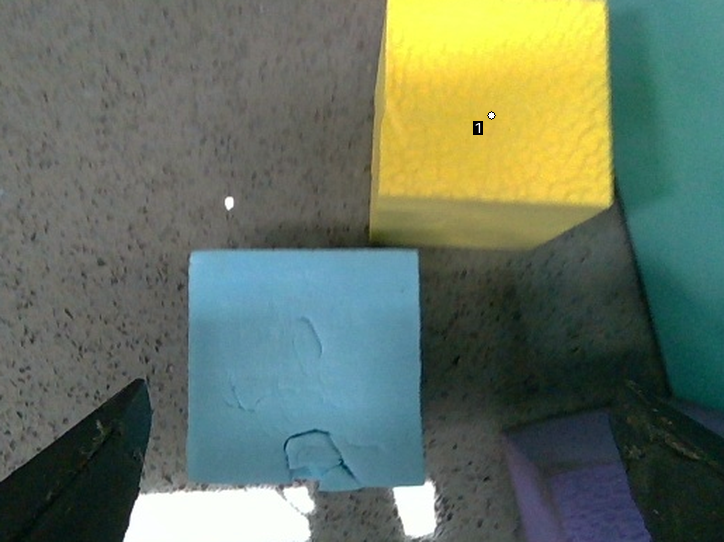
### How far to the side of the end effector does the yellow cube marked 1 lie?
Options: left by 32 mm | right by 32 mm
right by 32 mm

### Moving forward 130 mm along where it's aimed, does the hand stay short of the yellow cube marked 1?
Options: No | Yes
No

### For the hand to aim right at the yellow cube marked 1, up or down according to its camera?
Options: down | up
up

